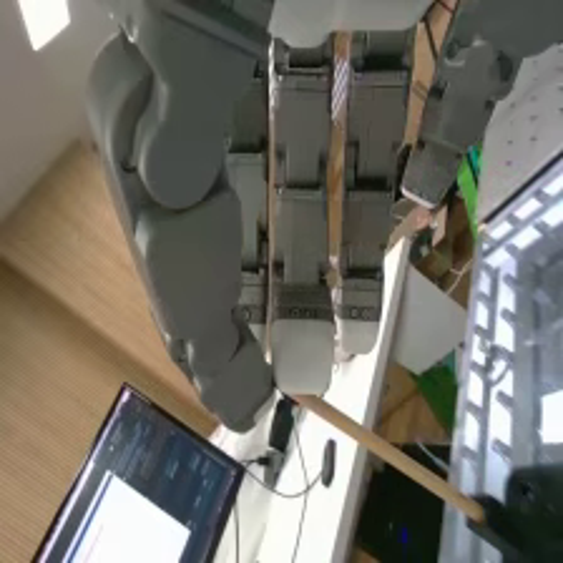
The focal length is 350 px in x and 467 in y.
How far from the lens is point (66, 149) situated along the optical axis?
263.4cm

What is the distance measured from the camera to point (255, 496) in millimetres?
910

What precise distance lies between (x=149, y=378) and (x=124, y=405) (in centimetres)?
175.0

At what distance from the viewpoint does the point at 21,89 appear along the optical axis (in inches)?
80.05

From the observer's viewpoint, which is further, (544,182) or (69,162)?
(69,162)

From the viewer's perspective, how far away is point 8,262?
2.343 metres

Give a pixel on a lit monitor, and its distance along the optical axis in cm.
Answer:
[152,483], 74.2 cm

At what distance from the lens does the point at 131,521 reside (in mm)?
717

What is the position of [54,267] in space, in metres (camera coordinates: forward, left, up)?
(2.385, 1.614, 0.066)

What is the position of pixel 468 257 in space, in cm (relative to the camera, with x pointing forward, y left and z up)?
(185.2, -99.2, 9.2)

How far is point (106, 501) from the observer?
723mm

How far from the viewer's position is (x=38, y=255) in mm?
2381

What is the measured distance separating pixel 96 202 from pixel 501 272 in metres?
2.873

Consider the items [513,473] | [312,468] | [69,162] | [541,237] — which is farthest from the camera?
[69,162]

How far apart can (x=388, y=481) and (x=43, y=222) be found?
2647mm

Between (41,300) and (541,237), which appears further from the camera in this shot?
(41,300)

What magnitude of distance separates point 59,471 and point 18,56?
1.850 meters

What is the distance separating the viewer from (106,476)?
0.738 m
